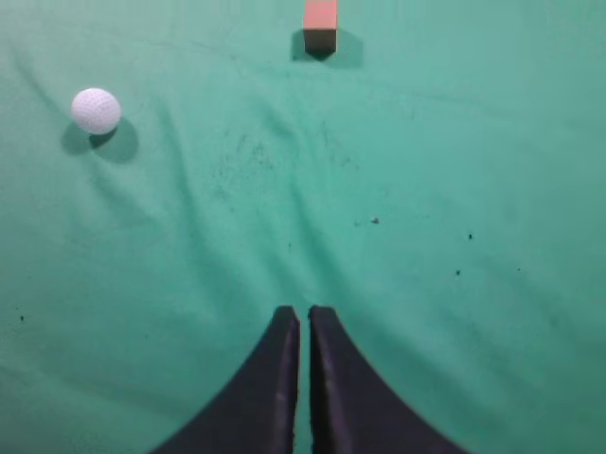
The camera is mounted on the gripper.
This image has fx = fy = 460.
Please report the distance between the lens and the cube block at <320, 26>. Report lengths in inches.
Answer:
16.6 in.
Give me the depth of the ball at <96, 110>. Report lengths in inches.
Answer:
15.6 in.
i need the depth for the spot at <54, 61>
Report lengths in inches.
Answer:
18.3 in.
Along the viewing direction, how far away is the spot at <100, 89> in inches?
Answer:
16.1 in.
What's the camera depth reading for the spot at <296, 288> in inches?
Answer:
14.6 in.
